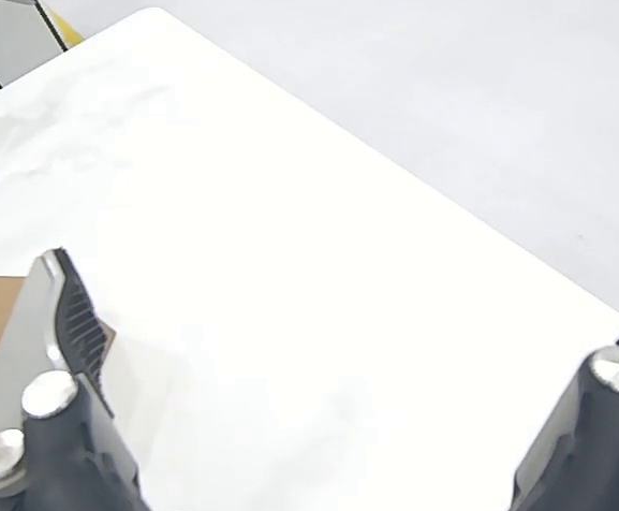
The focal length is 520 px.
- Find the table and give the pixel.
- (221, 156)
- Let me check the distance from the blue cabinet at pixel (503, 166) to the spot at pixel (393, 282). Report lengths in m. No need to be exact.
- blue cabinet not found
